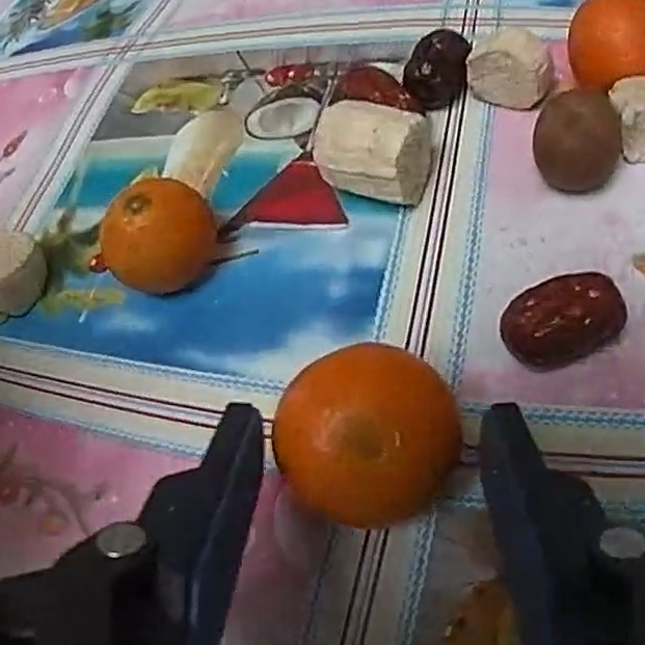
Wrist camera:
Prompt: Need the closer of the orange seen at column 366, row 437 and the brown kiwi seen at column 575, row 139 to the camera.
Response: orange

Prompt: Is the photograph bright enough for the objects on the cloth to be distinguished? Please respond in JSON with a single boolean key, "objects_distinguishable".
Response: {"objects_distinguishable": true}

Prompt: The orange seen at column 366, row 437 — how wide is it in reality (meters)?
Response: 0.034

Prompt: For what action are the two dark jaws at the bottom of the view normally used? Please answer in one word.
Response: Grasping

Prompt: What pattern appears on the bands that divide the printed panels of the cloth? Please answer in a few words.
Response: Thin parallel stripes

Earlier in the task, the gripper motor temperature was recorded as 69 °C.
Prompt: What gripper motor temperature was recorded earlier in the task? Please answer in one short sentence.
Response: The recorded gripper motor temperature was 69 °C.

